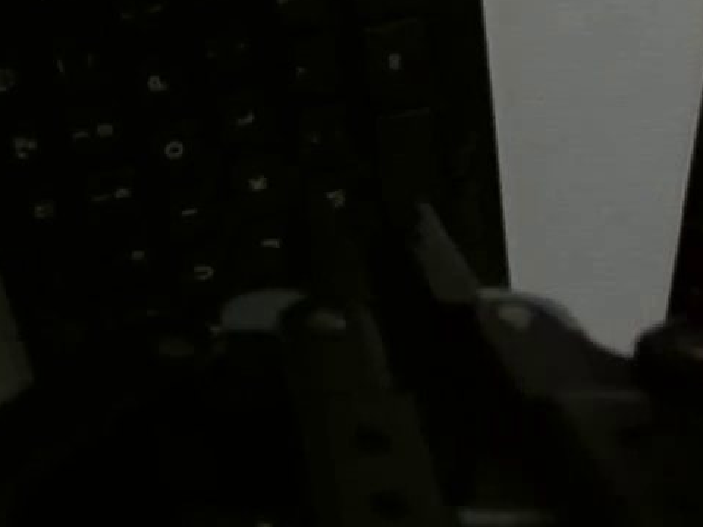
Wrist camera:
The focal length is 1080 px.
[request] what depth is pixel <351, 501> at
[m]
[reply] Around 0.092 metres.
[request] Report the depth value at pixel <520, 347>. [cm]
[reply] Around 12.5 centimetres.
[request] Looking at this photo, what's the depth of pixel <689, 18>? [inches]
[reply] Around 11.4 inches.
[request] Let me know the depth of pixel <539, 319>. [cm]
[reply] Around 13.3 centimetres.
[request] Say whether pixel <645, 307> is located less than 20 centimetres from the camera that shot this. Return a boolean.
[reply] False
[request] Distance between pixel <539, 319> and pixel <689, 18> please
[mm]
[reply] Around 183 millimetres.
